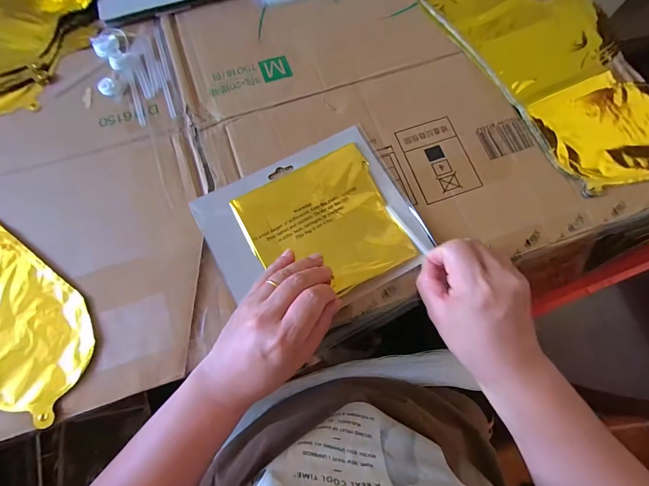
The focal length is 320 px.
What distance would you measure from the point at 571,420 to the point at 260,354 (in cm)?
23.3

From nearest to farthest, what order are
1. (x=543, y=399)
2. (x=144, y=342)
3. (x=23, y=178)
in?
(x=543, y=399) < (x=144, y=342) < (x=23, y=178)

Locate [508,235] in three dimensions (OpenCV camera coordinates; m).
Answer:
(0.187, -0.008, 0.325)

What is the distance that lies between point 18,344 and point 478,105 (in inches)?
20.45

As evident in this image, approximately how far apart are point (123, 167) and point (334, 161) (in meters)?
0.22

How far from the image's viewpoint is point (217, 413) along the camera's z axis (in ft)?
0.79

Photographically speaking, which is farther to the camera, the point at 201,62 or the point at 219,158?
the point at 201,62

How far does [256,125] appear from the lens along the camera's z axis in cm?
35.4

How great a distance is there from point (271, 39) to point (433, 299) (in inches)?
14.22

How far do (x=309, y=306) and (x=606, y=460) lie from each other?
0.24 meters

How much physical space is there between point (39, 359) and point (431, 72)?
49.0 cm

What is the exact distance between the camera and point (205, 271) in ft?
1.01

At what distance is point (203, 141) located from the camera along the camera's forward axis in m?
0.35

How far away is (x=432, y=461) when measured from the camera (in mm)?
298

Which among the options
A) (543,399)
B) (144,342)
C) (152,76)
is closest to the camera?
(543,399)

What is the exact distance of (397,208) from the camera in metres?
0.32

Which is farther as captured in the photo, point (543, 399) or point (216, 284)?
point (216, 284)

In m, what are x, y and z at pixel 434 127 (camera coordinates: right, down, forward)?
(0.122, -0.128, 0.356)

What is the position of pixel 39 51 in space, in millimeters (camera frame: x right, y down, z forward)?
(-342, -230, 383)

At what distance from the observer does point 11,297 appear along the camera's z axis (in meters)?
0.30

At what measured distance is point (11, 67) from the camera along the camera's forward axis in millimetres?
373

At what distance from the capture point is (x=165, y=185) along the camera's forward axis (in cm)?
33.3

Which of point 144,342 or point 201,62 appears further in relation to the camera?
point 201,62
